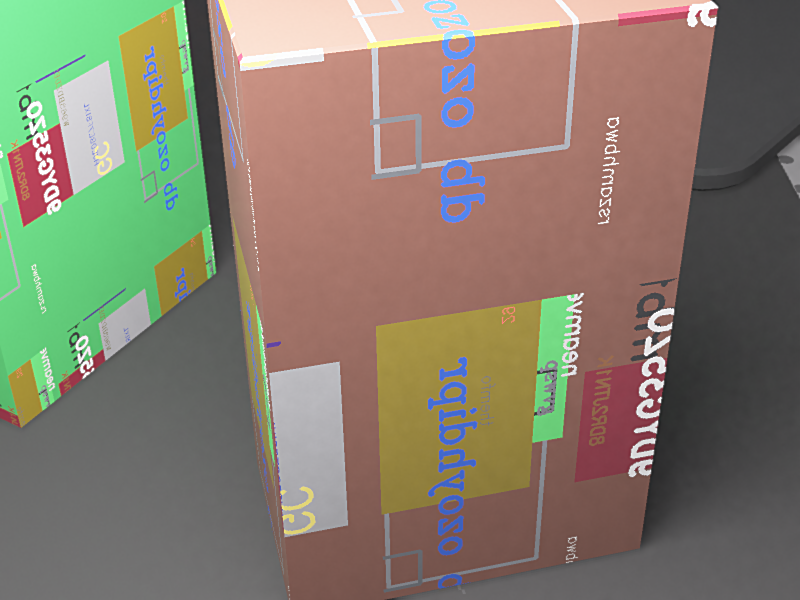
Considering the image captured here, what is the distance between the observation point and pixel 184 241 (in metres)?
0.431

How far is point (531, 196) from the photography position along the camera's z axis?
26.8 cm

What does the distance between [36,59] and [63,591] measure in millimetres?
145

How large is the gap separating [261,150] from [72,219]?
15.1 centimetres

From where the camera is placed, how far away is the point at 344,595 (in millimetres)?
326

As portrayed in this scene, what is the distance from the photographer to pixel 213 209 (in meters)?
0.490

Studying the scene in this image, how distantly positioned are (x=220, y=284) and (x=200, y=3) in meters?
0.255

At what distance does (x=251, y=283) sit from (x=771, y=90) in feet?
1.087

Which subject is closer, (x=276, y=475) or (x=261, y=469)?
(x=276, y=475)

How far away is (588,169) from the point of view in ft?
0.878

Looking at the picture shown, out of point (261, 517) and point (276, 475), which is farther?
point (261, 517)

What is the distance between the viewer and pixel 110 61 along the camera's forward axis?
14.67 inches

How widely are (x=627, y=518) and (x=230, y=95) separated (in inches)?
6.16

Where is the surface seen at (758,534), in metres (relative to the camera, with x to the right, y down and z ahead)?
(0.099, 0.065, 0.349)

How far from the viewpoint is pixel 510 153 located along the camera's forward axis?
10.25 inches

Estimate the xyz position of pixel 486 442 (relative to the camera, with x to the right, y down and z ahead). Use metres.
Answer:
(0.021, 0.035, 0.307)

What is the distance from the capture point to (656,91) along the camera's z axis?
26.0cm

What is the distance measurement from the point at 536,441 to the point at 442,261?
63 millimetres

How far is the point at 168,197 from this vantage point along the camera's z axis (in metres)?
0.416

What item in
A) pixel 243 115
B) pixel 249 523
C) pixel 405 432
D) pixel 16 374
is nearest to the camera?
pixel 243 115

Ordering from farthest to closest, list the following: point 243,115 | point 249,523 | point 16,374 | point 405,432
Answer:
point 16,374 → point 249,523 → point 405,432 → point 243,115

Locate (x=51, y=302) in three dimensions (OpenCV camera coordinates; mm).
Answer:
(-106, 1, 382)

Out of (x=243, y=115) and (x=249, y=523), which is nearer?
(x=243, y=115)
